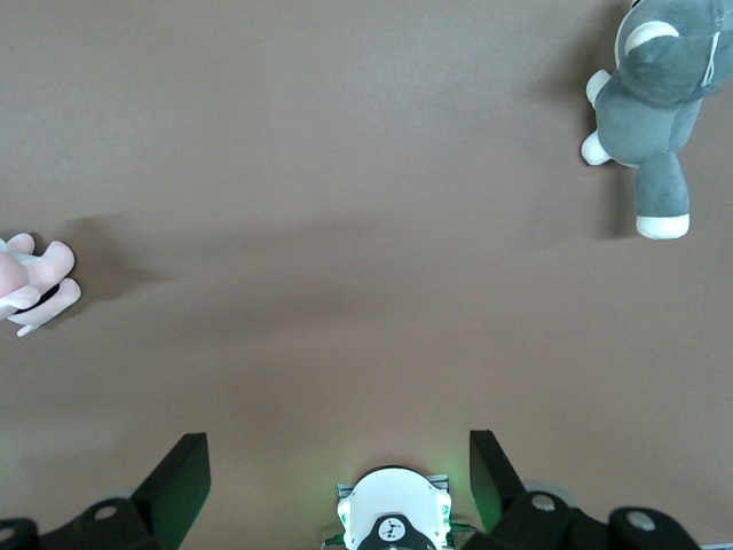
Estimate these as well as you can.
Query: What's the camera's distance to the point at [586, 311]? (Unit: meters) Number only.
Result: 0.630
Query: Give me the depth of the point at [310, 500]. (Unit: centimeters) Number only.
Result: 74.0
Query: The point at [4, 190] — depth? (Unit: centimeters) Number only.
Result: 60.0
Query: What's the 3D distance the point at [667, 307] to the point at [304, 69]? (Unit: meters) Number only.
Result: 0.594
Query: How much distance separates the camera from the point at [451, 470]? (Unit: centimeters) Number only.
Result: 71.6
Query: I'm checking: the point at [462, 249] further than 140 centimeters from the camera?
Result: Nope.
